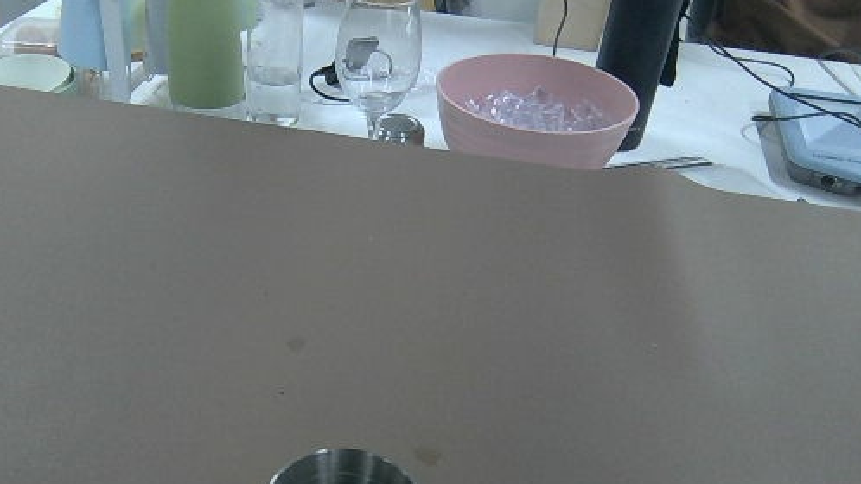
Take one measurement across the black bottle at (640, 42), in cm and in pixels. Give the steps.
Physical span ≈ 6.8 cm
Edges: (604, 34), (668, 49)
Span in the image = √((668 - 604)² + (49 - 34)²) = 66 px
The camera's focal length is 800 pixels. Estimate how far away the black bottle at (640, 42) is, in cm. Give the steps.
Distance from the camera = focal length · physical span / span in the image = 800 · 6.8 / 66 = 82.4 cm
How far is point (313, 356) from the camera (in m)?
0.458
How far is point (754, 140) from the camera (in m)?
0.964
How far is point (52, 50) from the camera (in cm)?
90.7
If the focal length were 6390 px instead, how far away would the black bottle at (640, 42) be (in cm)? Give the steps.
Distance from the camera = focal length · physical span / span in the image = 6390 · 6.8 / 66 = 658.4 cm
